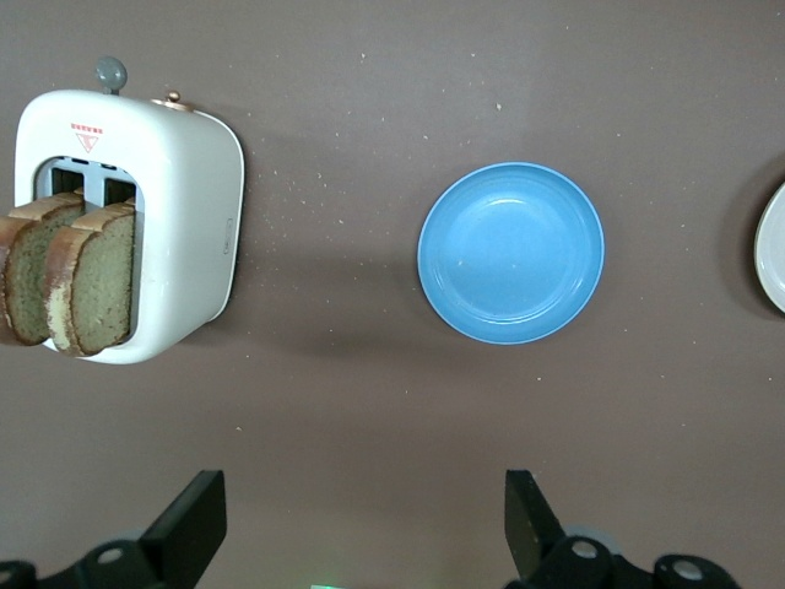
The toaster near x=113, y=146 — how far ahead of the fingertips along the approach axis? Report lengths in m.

0.209

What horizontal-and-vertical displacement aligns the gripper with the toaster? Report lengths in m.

left: 0.206, up: 0.161

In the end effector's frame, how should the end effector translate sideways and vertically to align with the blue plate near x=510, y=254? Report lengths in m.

right: 0.136, up: 0.080

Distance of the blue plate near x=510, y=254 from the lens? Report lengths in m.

0.526

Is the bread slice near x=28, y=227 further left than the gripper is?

Yep.

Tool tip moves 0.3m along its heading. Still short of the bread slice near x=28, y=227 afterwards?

Nope.

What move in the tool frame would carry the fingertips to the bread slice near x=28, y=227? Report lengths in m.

left: 0.245, up: 0.098, forward: 0.171

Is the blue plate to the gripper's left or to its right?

right

